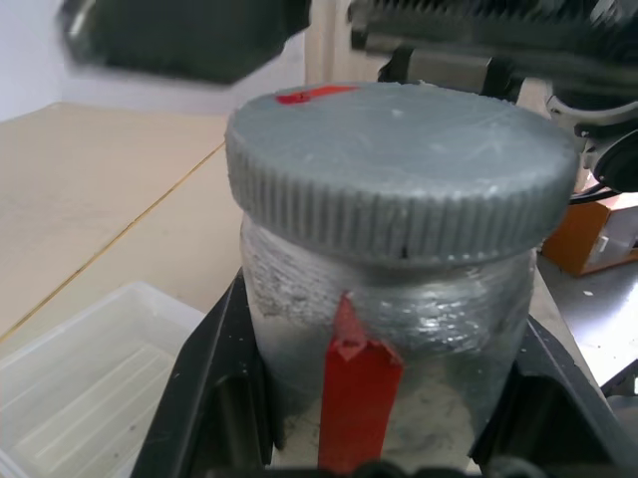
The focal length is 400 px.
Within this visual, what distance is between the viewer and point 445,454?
64 mm

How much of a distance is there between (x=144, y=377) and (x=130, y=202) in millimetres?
231

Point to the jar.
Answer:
(390,339)

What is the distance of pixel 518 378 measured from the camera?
61 millimetres

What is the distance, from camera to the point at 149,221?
1.199 feet

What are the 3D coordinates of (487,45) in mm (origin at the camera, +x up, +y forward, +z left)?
(36, 70, -31)

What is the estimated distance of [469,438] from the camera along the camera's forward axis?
0.210 feet

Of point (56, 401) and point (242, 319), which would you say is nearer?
point (242, 319)

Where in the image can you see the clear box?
[90, 387]

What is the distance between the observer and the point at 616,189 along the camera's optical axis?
10.47 inches

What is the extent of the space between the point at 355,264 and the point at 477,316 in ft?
0.063

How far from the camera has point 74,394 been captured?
0.680 feet

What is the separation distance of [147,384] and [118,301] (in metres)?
0.062

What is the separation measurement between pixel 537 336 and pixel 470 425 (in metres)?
0.020

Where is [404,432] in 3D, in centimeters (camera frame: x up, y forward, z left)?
(-3.0, 6.1, -1.3)

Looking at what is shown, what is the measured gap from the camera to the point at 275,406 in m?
0.066

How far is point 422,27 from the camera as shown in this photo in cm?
7.4

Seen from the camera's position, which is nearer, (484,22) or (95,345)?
(484,22)

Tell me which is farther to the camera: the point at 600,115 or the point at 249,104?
the point at 600,115
